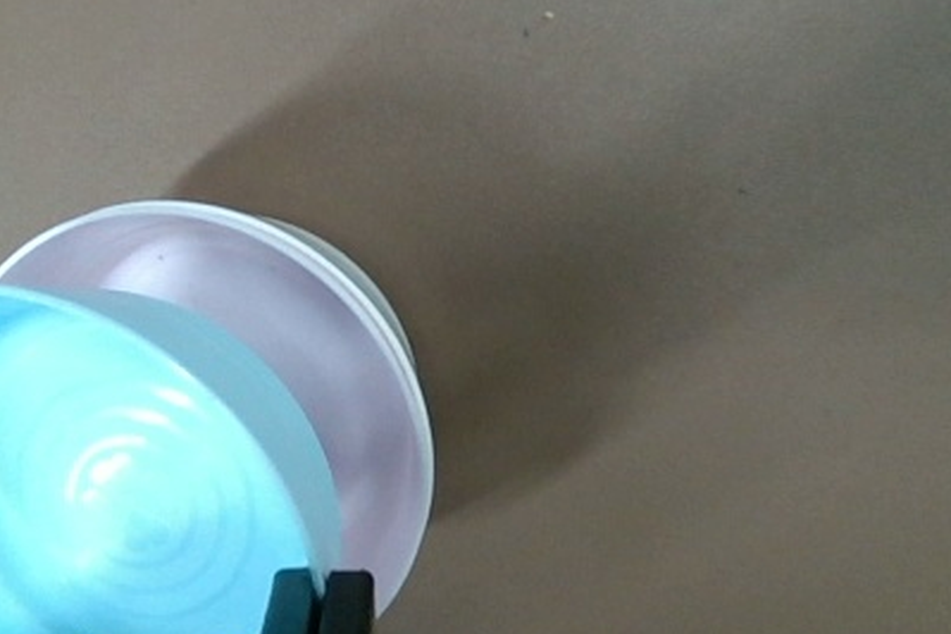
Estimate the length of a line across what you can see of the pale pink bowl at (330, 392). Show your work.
Actual size ≈ 11.1 cm
Edge pixels: (105, 211), (431, 493)
Size in pixels = √((431 - 105)² + (493 - 211)²) = 431 px
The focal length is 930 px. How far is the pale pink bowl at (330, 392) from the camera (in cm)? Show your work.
Distance = focal length · actual size / size in pixels = 930 · 11.1 / 431 = 24.0 cm
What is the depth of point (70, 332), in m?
0.180
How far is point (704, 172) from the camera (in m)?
0.221
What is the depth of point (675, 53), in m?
0.216
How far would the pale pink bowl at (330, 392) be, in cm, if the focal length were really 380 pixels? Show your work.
Distance = focal length · actual size / size in pixels = 380 · 11.1 / 431 = 9.8 cm
